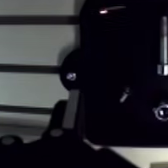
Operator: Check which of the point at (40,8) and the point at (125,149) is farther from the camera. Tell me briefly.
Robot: the point at (125,149)
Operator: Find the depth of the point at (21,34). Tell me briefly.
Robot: Estimated at 288 millimeters.
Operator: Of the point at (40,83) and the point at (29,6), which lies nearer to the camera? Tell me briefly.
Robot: The point at (29,6) is closest.
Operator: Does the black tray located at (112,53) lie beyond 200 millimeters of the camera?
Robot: Yes
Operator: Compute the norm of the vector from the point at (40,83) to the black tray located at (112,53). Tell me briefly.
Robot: Somewhere around 80 millimeters.
